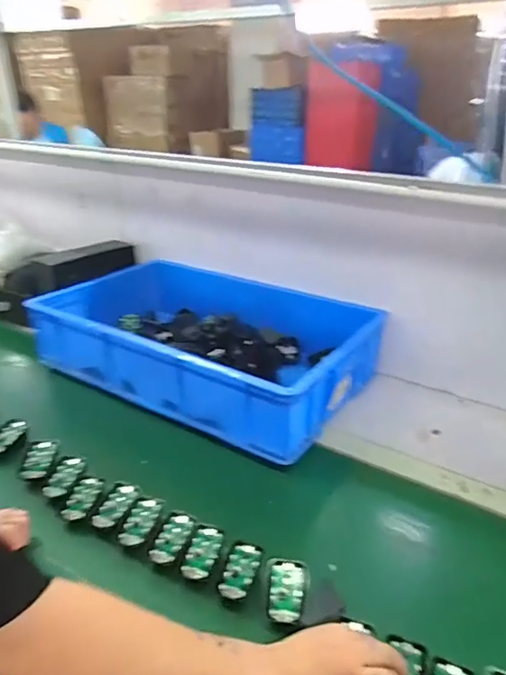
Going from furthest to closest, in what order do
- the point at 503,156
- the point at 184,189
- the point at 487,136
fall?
the point at 487,136, the point at 184,189, the point at 503,156

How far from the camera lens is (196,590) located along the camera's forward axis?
0.621m

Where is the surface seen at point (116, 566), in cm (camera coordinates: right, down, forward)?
(-17.6, 29.5, 66.2)

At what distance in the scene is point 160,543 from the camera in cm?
66.7

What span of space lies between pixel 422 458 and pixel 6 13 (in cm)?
189.9

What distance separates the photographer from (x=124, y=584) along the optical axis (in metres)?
0.642

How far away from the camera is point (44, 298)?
3.535ft

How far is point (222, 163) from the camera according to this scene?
1.182m

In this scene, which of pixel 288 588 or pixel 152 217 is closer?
pixel 288 588

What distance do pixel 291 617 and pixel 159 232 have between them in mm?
1069

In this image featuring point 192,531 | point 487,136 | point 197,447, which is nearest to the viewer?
point 192,531

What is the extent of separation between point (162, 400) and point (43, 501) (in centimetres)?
25.8

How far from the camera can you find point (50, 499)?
0.755m

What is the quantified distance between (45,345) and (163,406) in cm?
32.1

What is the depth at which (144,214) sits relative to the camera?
4.614 ft

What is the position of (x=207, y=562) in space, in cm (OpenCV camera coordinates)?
(-5.6, 28.1, 63.8)

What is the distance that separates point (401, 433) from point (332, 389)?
148mm

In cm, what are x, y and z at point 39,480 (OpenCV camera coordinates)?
(-32.8, 21.9, 78.9)

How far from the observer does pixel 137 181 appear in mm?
1390

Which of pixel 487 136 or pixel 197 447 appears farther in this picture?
pixel 487 136

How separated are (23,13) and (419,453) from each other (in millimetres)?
1859

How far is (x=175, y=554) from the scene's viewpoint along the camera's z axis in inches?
25.55

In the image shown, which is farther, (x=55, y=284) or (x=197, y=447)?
(x=55, y=284)
